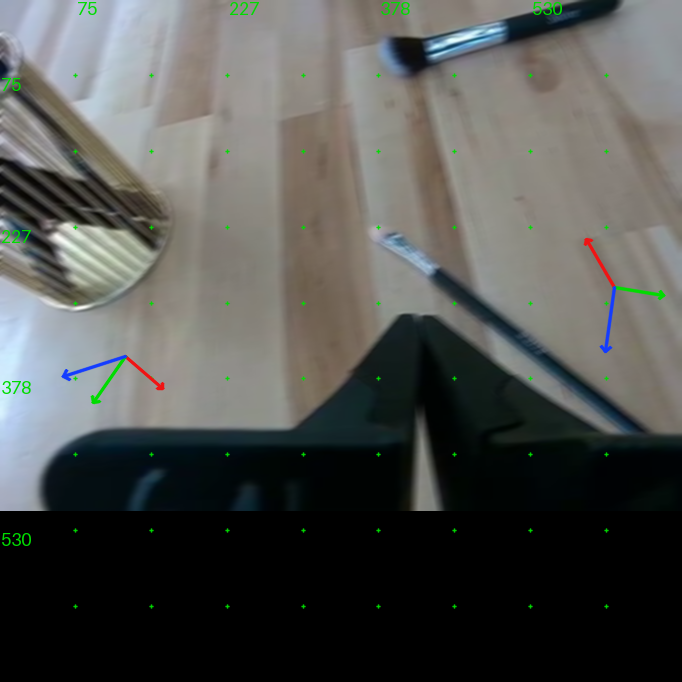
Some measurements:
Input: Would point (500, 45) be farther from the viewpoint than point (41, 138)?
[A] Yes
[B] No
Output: [A] Yes
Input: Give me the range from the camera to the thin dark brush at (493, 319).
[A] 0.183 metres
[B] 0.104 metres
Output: [A] 0.183 metres
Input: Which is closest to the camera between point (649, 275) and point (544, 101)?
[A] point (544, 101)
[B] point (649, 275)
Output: [B] point (649, 275)
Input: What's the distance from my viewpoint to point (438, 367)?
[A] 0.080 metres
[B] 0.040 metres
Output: [A] 0.080 metres
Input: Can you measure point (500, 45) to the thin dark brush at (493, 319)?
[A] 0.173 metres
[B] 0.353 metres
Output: [A] 0.173 metres
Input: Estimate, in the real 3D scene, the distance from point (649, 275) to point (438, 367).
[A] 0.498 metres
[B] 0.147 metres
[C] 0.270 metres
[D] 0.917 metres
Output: [B] 0.147 metres
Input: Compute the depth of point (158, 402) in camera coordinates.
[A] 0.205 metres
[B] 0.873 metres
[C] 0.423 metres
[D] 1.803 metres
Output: [A] 0.205 metres
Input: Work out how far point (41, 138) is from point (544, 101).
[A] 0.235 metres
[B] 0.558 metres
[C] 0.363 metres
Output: [A] 0.235 metres
